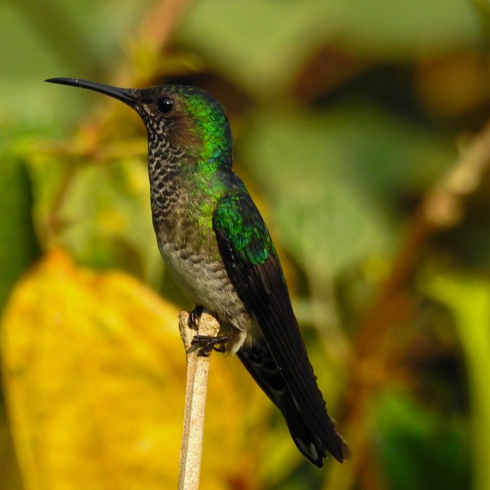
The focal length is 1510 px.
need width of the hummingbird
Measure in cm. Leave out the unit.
2.3
